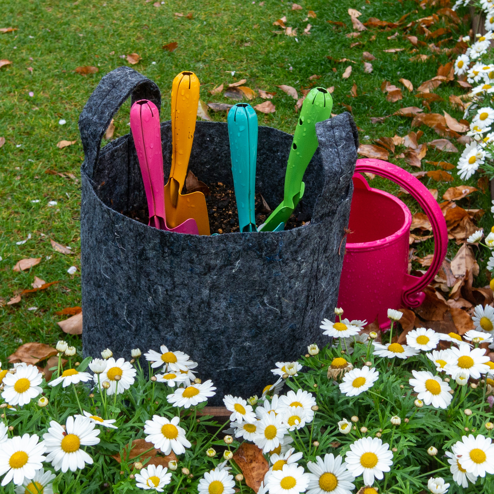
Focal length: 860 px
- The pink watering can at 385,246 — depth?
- Around 977 millimetres
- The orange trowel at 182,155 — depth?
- Around 835 millimetres
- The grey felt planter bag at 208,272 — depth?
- Around 753 millimetres
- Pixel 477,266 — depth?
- Around 1166 millimetres
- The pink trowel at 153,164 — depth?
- Around 792 millimetres
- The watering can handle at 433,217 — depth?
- Around 954 millimetres
